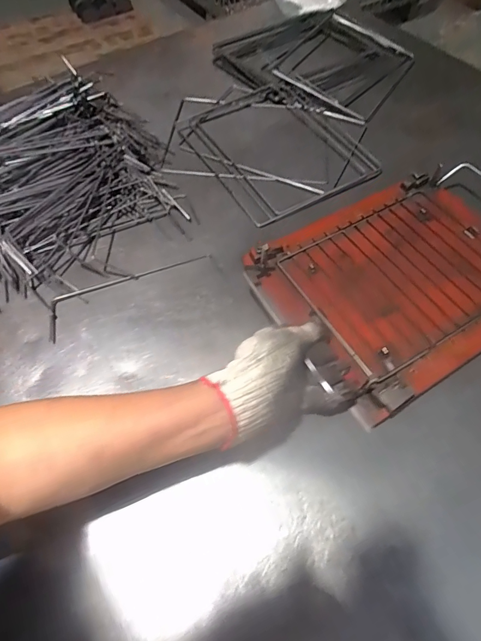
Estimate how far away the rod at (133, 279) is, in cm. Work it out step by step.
Edges: (50, 342), (207, 255)
True span ≈ 21.7 cm
Span in pixels = √((207 - 50)² + (342 - 255)²) = 179 px
Focal length ≈ 410 px
Distance = focal length · true span / span in pixels = 410 · 21.7 / 179 = 49.7 cm
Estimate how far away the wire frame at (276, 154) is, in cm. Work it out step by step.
Edges: (173, 123), (381, 172)
True span ≈ 32.4 cm
Span in pixels = √((381 - 173)² + (172 - 123)²) = 214 px
Distance = focal length · true span / span in pixels = 410 · 32.4 / 214 = 62.1 cm
